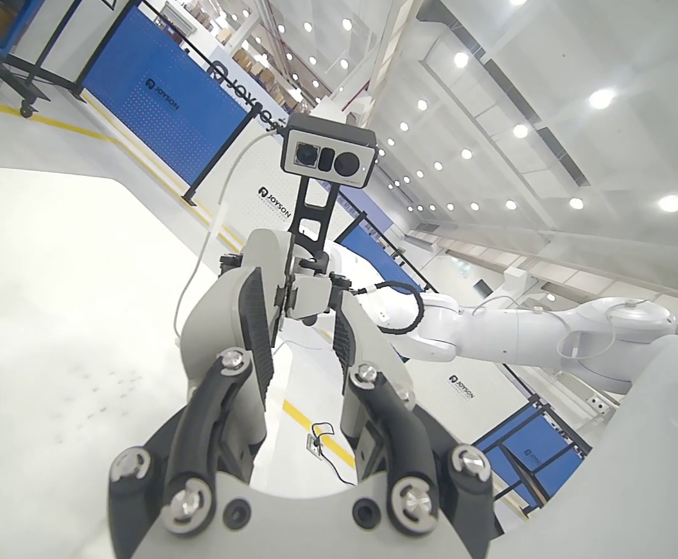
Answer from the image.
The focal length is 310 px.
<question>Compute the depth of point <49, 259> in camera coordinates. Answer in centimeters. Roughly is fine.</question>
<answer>Approximately 35 centimeters</answer>
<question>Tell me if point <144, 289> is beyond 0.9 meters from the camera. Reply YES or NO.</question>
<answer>NO</answer>
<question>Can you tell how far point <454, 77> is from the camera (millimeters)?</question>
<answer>Approximately 4644 millimeters</answer>
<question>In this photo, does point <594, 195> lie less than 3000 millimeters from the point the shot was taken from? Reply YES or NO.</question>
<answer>NO</answer>
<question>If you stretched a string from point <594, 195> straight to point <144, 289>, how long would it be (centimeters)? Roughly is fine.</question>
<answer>Approximately 558 centimeters</answer>
